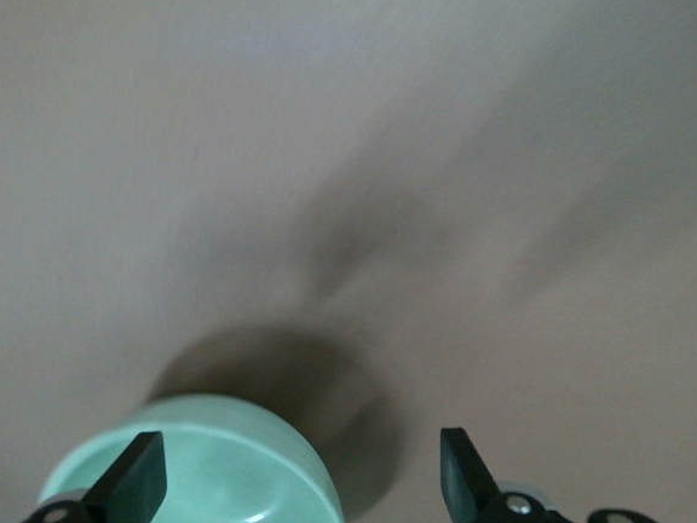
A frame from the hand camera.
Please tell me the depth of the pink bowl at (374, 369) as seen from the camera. No pink bowl in view, so I can't say.
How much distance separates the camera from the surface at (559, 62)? It's 7 inches away.
